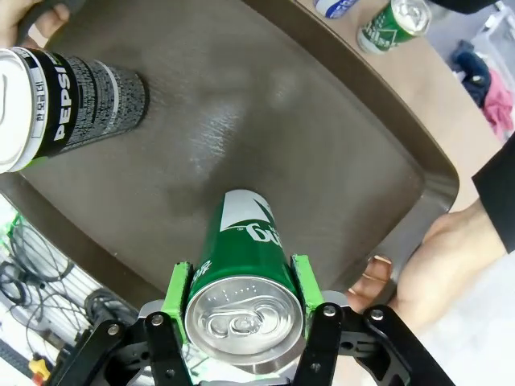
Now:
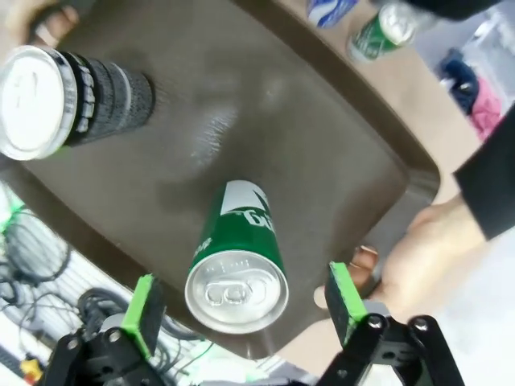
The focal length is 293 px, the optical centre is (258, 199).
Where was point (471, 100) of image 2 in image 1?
[484, 93]
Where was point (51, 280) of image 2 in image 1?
[58, 280]
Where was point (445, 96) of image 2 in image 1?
[459, 87]
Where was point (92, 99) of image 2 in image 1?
[67, 102]
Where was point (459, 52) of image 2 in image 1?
[470, 44]
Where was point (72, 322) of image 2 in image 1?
[78, 322]
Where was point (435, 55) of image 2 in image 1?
[446, 46]
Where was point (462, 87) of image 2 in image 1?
[474, 79]
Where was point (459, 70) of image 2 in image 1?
[470, 62]
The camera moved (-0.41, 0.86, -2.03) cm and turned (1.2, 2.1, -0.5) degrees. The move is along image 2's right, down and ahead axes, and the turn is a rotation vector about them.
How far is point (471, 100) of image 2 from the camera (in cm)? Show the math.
Match in image 1: (484, 93)
Lens distortion: too large to triangulate
Depth ≈ 104.5 cm
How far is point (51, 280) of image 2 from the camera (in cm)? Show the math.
Match in image 1: (58, 280)
Lens distortion: too large to triangulate
Depth ≈ 65.0 cm
